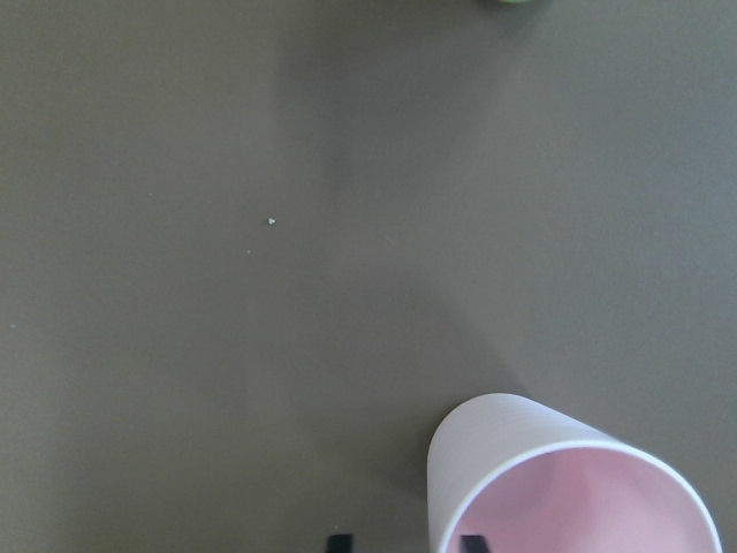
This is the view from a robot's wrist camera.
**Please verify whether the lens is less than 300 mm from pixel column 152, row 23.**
yep

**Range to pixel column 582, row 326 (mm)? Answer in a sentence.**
It's roughly 217 mm from the lens.

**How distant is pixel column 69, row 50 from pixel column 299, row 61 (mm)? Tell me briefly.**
roughly 88 mm

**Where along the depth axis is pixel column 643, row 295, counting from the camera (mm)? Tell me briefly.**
Roughly 217 mm.

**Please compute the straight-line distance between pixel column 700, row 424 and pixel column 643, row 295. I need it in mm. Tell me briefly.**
Just about 60 mm.

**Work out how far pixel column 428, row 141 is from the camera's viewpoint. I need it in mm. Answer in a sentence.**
That's 210 mm.

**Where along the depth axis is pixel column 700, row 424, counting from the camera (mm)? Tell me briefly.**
Maybe 221 mm.

